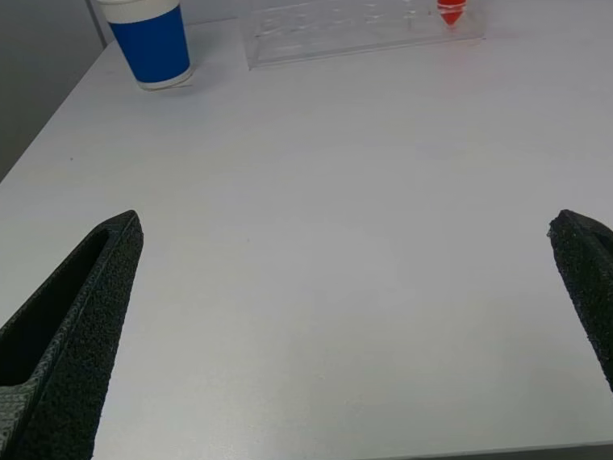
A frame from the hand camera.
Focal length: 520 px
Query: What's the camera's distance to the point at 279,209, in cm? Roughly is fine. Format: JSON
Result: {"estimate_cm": 35}
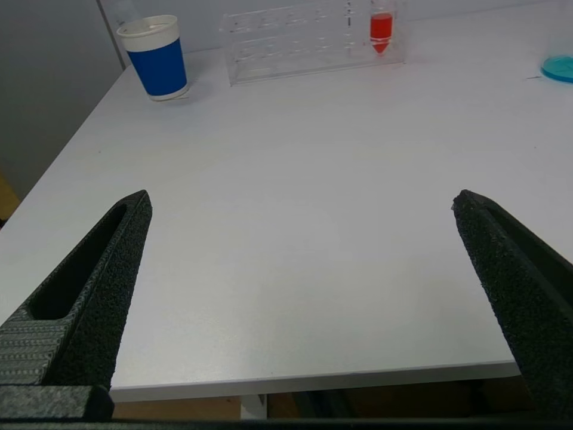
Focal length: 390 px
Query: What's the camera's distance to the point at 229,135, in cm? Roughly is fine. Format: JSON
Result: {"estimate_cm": 43}
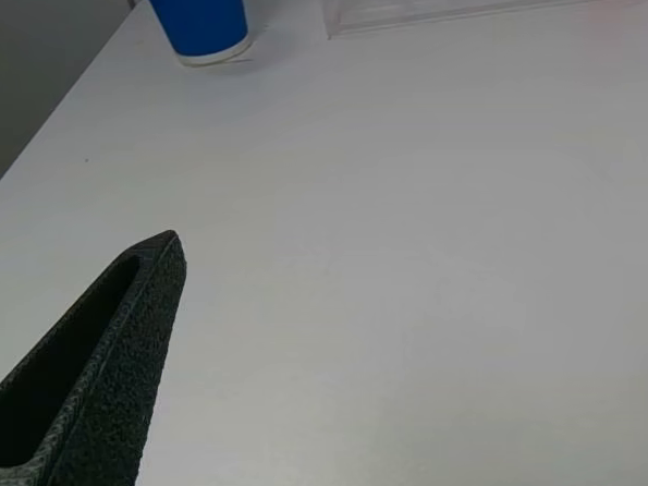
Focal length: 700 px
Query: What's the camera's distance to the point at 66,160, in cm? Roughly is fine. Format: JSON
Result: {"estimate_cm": 47}
